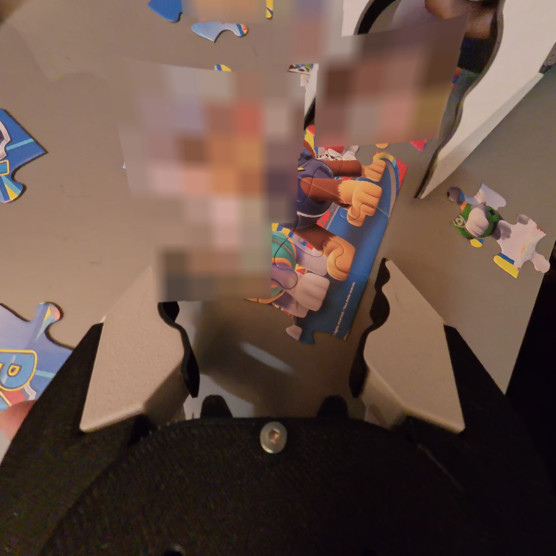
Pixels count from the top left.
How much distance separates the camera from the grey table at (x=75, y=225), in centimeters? That's 14.3 centimeters.
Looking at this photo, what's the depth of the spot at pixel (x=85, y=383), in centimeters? The camera is 6.4 centimeters from the spot at pixel (x=85, y=383).
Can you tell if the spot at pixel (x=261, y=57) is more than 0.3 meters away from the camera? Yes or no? no
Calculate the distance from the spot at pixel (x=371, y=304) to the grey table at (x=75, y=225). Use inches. roughly 7.5 inches
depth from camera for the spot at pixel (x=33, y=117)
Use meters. About 0.153 meters from the camera.
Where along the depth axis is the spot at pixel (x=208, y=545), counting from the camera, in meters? I'd estimate 0.037 meters.
